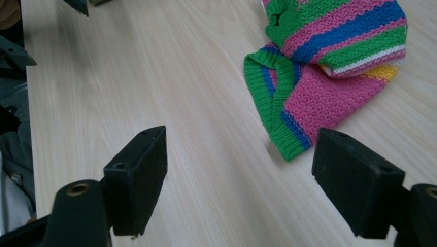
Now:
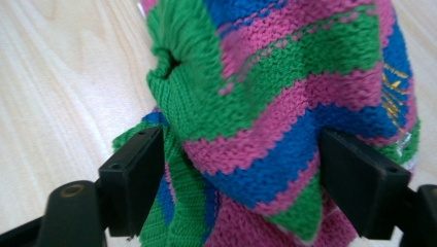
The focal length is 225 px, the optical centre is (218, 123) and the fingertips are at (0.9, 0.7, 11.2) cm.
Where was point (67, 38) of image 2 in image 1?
[215, 21]
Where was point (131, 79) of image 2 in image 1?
[249, 38]
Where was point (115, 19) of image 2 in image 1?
[240, 13]
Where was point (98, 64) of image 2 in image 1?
[232, 31]
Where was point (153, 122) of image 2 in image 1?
[264, 51]
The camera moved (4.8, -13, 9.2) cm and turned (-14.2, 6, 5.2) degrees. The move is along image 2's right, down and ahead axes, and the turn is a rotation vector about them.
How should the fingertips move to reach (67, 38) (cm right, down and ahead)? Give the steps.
In image 1: (215, 21)
Lens distortion: small
With the camera's turn undone = (215, 21) rotated by (14.2, -6, -5.2) degrees = (175, -56)
Parallax in x = 175 - 67 = 108 px
Pixels from centre = 175 - 218 = -43 px
Depth = (focal length * move right - pixels from centre * move ahead) / parallax = (225 * 4.8 - (-43) * 9.2) / 108 = (1080 - (-395.6)) / 108 = 1475.6 / 108 = 13.7 cm
Right of the camera = (x - centre x) * depth / focal length = (67 - 218) * 13.7 / 225 = -9.2 cm
Down from the camera = (y - centre y) * depth / focal length = (38 - 123) * 13.7 / 225 = -5.2 cm
From the fingertips = (right, down, depth) - fingertips = (-9.2, -5.2, 13.7) - (0.9, 0.7, 11.2) = (-10.1, -5.9, 2.5) cm
Between the fingers? no
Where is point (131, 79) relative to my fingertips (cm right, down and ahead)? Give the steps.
In image 1: (249, 38)
Lens distortion: small
With the camera's turn undone = (249, 38) rotated by (14.2, -6, -5.2) degrees = (216, -35)
Parallax in y = -35 - 79 = -114 px
Pixels from centre = -35 - 123 = -158 px
Depth = (focal length * move down - pixels from centre * move ahead) / parallax = (225 * (-13) - (-158) * 9.2) / (-114) = (-2925 - (-1453.6)) / (-114) = -1471.4 / (-114) = 12.9 cm
Right of the camera = (x - centre x) * depth / focal length = (131 - 218) * 12.9 / 225 = -5.0 cm
Down from the camera = (y - centre y) * depth / focal length = (79 - 123) * 12.9 / 225 = -2.5 cm
From the fingertips = (right, down, depth) - fingertips = (-5.0, -2.5, 12.9) - (0.9, 0.7, 11.2) = (-5.9, -3.2, 1.7) cm
Between the fingers? no
